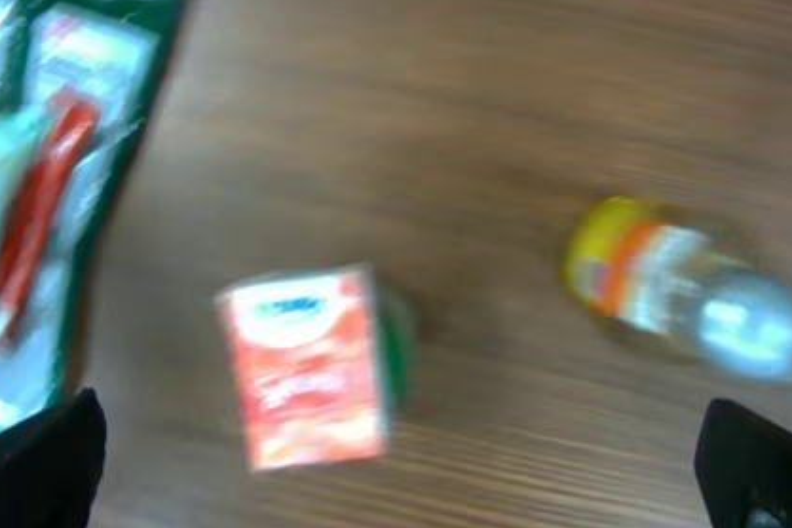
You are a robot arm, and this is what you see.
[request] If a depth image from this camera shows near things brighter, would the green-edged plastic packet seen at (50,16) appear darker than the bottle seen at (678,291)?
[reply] Yes
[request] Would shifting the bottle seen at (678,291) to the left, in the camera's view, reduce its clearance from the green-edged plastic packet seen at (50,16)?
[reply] Yes
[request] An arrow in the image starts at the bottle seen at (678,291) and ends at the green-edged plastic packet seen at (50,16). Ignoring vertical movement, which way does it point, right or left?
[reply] Left
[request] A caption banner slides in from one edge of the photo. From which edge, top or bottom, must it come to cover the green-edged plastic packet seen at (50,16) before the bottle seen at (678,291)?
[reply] Top
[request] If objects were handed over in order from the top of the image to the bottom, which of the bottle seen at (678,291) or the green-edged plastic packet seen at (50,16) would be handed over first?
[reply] The green-edged plastic packet
